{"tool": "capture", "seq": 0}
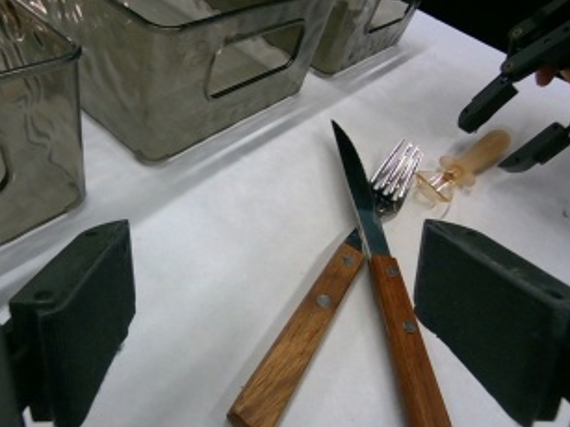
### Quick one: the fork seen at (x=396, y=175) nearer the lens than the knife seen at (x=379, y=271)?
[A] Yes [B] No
B

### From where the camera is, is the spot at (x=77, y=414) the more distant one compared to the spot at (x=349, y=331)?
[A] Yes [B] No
B

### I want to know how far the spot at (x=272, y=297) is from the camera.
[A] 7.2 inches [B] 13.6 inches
A

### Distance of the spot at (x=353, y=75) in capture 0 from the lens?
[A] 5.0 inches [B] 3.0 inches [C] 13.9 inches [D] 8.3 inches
C

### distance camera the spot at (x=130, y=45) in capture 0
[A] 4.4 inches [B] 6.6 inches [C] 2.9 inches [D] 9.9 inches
B

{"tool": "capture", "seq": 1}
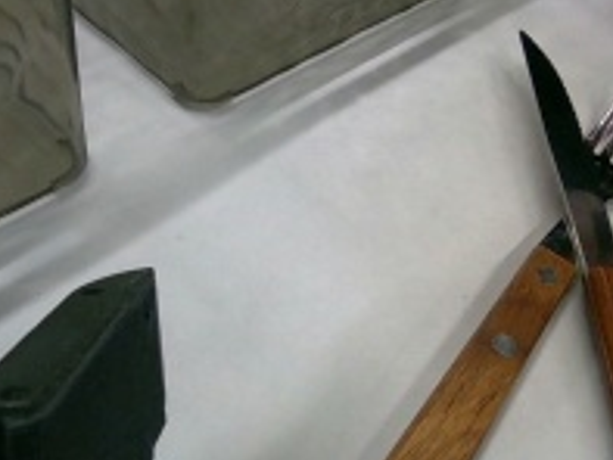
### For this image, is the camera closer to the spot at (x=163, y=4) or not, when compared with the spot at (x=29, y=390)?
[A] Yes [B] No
B

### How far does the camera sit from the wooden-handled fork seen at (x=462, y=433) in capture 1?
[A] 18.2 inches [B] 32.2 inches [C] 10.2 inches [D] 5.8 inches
D

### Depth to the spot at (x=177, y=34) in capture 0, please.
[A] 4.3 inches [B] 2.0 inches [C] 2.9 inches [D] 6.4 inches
D

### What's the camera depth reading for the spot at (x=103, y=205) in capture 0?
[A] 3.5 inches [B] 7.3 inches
B

